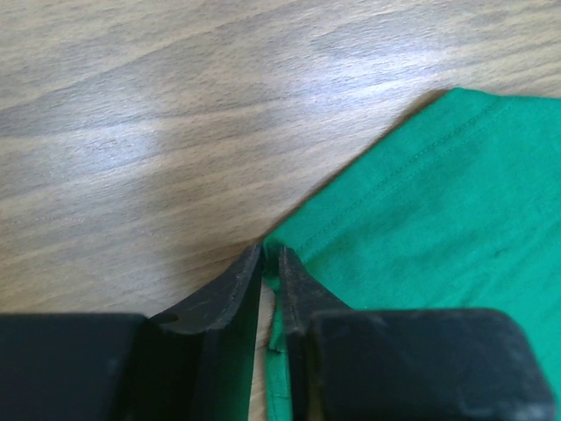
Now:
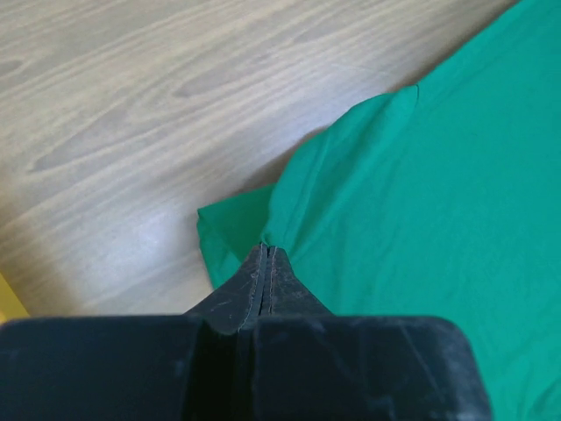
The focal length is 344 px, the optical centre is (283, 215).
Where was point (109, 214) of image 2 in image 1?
[131, 249]
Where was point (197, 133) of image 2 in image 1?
[332, 136]
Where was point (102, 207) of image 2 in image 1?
[120, 234]
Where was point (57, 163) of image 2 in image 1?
[43, 129]
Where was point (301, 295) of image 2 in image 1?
on the gripper
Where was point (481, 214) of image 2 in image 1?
out of view
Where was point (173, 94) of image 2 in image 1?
[313, 43]
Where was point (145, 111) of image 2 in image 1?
[249, 65]
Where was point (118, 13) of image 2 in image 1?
out of view
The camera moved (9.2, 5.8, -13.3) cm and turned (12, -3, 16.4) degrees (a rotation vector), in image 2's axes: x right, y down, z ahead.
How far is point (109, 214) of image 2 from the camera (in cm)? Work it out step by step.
Match in image 1: (131, 249)
Lens distortion: small
Corrected for the turn = (131, 249) rotated by (-12, 3, -16.4) degrees = (171, 363)
Shift in y = 363 - 214 = 149 px
Pixels from centre = 363 - 215 = 148 px
Depth = (focal length × move down - pixels from centre × move ahead) / shift = (344 × 5.8 - 148 × (-13.3)) / 149 = (1995.2 - (-1968.4)) / 149 = 3963.6 / 149 = 26.6 cm
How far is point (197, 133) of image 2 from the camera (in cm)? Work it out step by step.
Match in image 1: (332, 136)
Lens distortion: small
Corrected for the turn = (332, 136) rotated by (-12, 3, -16.4) degrees = (335, 195)
Shift in x = 335 - 197 = 138 px
Pixels from centre = 335 - 283 = 52 px
Depth = (focal length × move right - pixels from centre × move ahead) / shift = (344 × 9.2 - 52 × (-13.3)) / 138 = (3164.8 - (-691.6)) / 138 = 3856.4 / 138 = 27.9 cm
